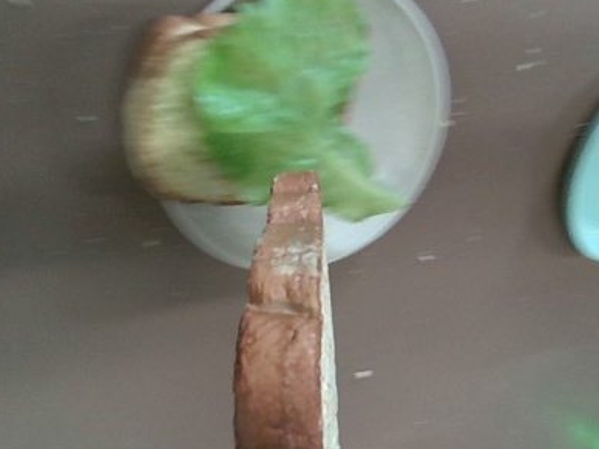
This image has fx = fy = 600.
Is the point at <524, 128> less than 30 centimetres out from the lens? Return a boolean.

false

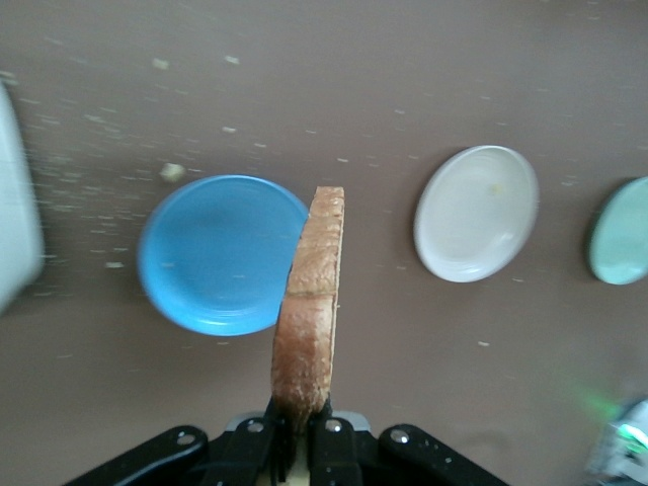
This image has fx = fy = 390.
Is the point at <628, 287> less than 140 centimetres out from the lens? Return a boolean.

true

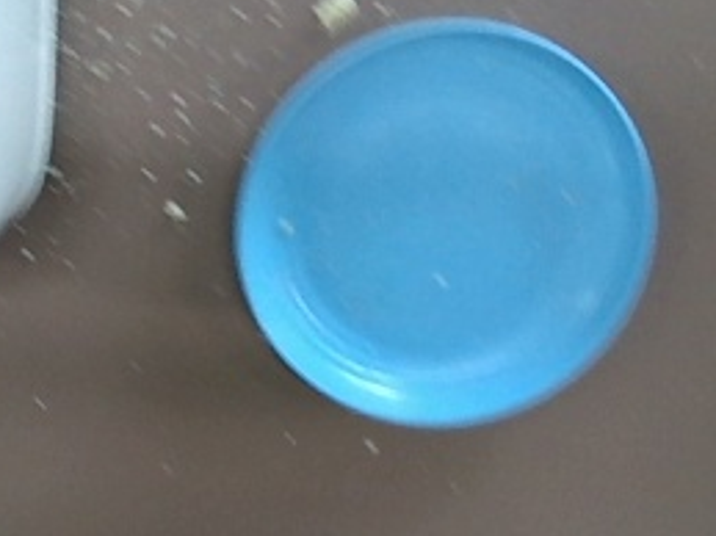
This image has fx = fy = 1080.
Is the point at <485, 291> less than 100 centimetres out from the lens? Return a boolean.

true

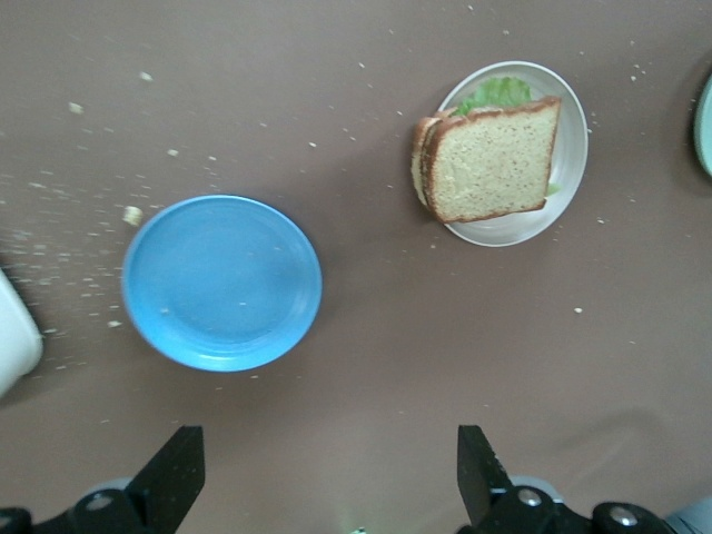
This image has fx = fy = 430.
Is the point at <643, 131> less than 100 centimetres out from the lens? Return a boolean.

true

